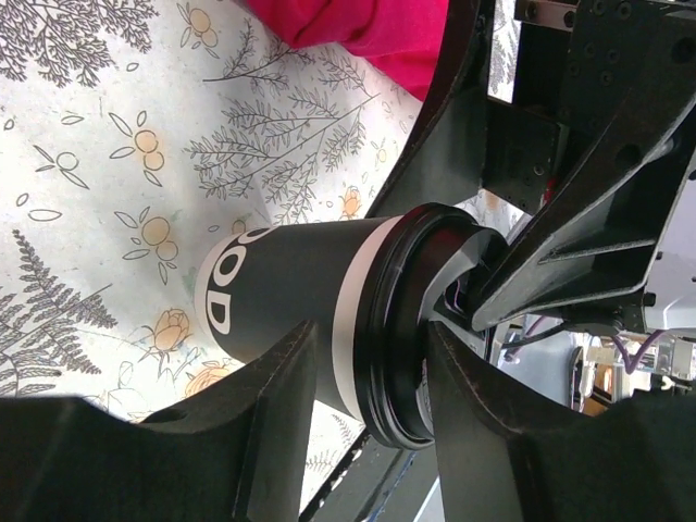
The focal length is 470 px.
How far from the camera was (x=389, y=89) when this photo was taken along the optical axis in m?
0.327

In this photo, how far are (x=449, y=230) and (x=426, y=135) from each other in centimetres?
6.9

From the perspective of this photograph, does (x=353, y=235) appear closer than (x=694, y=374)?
Yes

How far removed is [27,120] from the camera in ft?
0.540

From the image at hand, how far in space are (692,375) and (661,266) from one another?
1.723ft

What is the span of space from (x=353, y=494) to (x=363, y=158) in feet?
0.772

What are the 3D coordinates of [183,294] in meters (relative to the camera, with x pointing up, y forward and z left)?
(-0.015, 0.215, 0.074)

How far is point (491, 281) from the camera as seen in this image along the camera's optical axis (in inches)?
6.43

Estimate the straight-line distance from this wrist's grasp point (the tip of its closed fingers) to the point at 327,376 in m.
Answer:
0.025

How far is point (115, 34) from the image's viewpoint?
0.184 m

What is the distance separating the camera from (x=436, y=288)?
0.145 metres

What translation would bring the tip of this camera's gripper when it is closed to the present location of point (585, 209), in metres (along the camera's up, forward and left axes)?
(0.038, 0.003, -0.072)

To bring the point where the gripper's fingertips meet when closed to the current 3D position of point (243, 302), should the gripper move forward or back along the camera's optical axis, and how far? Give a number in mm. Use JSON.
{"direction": "forward", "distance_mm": 42}

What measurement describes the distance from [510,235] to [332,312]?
0.426m

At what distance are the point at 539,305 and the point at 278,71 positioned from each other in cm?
17.6

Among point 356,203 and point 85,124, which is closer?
point 85,124

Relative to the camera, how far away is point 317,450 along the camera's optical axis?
29.7 cm

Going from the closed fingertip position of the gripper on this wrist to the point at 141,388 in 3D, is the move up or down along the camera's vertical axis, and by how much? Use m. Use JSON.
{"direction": "down", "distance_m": 0.034}

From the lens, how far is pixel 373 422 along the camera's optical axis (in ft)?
0.490

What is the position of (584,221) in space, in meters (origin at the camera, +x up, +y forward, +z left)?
(0.014, 0.160, -0.084)

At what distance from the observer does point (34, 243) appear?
16.9 centimetres

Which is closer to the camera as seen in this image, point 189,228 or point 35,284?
point 35,284

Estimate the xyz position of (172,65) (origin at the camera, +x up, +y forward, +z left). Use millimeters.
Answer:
(82, 202, 74)

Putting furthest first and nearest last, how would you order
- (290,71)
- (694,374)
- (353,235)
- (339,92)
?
(694,374) > (339,92) > (290,71) > (353,235)

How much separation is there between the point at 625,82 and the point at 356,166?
17.0cm

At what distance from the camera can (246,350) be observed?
197mm

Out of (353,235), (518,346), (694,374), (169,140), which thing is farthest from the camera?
(694,374)
